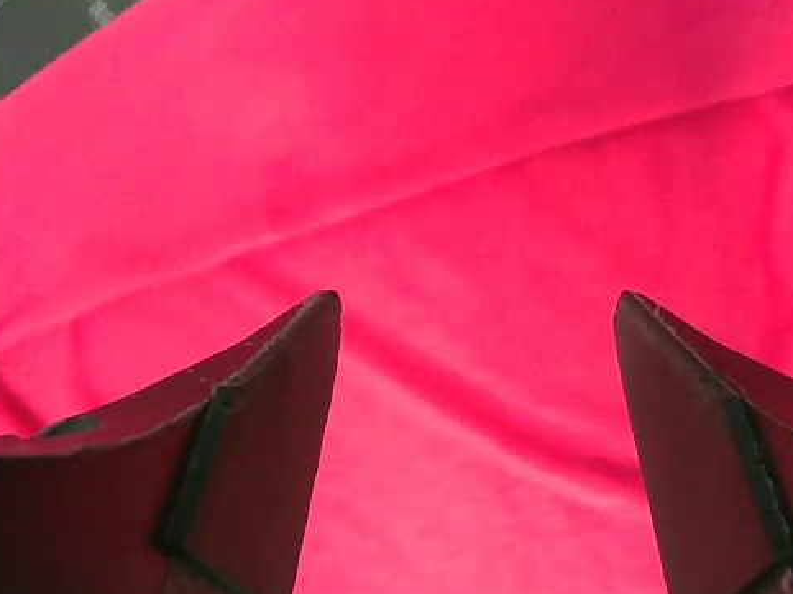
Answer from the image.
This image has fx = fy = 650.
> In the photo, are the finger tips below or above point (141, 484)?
above
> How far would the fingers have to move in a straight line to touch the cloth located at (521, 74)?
approx. 3.5 in
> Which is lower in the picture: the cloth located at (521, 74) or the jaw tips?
the jaw tips
